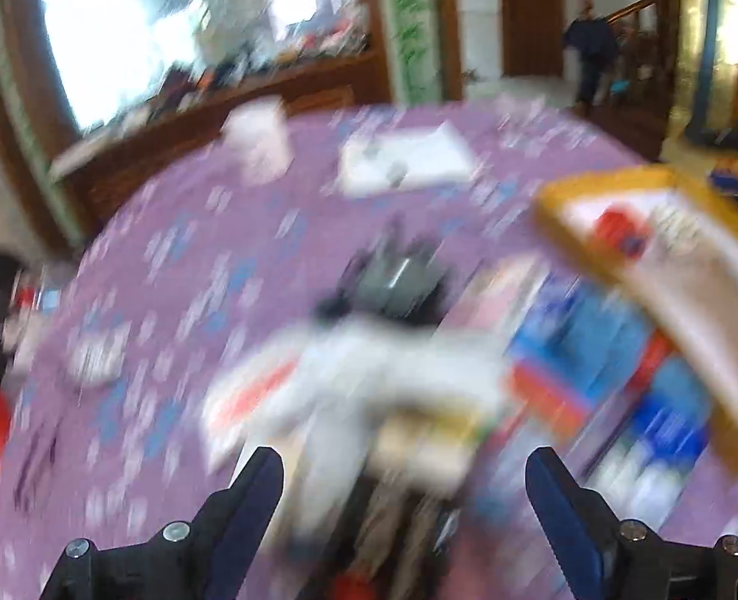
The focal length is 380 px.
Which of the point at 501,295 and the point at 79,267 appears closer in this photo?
the point at 501,295

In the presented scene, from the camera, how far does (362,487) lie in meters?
0.16

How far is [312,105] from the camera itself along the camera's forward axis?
112.8 centimetres

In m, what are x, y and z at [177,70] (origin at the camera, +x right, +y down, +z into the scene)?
(-0.664, -0.803, 1.018)

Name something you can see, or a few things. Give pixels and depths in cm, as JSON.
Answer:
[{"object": "box", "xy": [686, 303], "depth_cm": 25.7}]

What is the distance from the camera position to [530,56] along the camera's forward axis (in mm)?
3890

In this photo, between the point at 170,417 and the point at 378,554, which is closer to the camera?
the point at 378,554

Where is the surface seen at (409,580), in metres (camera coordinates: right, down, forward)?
(0.015, 0.122, 0.134)

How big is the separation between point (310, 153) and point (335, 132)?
7.8 cm

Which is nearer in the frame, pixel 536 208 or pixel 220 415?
pixel 220 415

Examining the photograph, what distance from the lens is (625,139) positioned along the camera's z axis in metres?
2.14

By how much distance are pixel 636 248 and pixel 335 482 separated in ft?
1.02

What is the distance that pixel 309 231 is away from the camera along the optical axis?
425mm

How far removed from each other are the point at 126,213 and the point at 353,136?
41.8 centimetres

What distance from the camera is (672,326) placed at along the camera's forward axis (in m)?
0.20

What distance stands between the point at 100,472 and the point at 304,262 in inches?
10.93

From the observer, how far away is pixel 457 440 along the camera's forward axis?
0.563ft

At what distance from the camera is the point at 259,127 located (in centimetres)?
50.5
